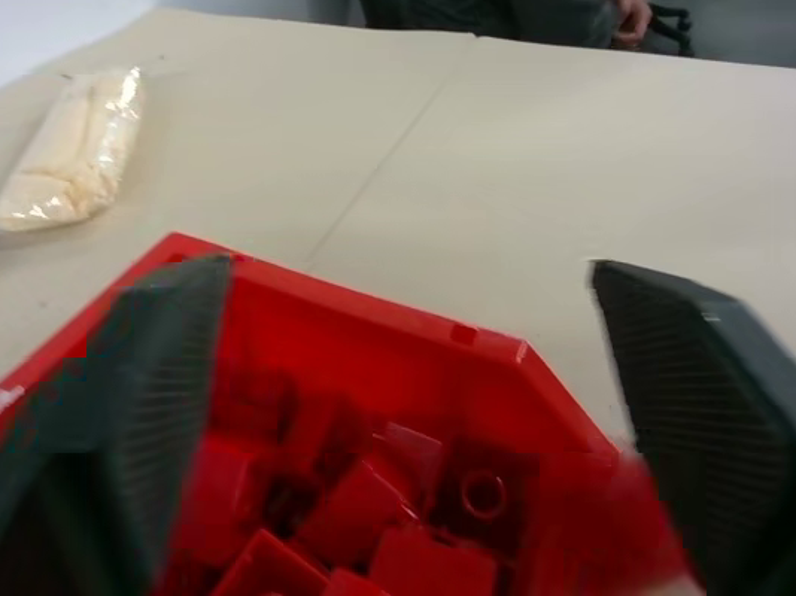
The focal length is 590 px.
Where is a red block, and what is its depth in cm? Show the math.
Pixel: (413, 565)
Edge pixels: (373, 561), (492, 561)
Span in the image = 492 − 373 = 119 px
True span ≈ 3.2 cm
Distance = focal length × true span ÷ span in the image = 590 × 3.2 ÷ 119 = 15.9 cm
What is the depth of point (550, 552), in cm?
15.3
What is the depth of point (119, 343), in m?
0.07
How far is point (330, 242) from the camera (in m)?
0.34
